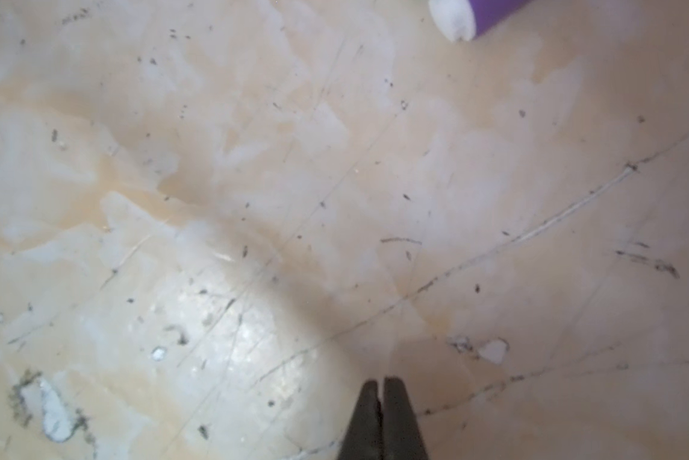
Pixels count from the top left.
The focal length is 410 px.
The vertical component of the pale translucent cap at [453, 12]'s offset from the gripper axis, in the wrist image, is 78 mm up.
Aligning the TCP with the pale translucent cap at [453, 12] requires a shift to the right.
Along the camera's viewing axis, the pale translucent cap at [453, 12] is 98 mm out.
